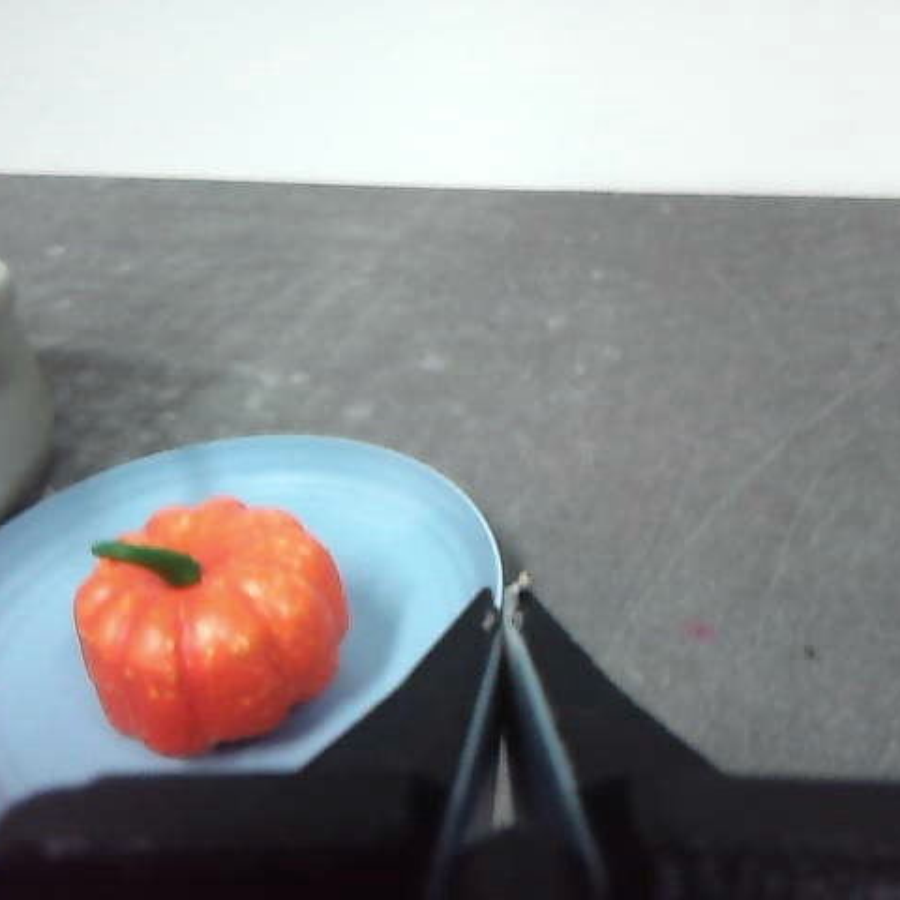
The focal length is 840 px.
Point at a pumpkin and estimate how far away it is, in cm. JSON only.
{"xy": [210, 621], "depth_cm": 24.0}
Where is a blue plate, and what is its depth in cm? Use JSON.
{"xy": [435, 518], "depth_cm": 34.0}
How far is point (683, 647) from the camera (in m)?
0.296
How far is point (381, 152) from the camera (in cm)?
76.4
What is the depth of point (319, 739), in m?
0.266
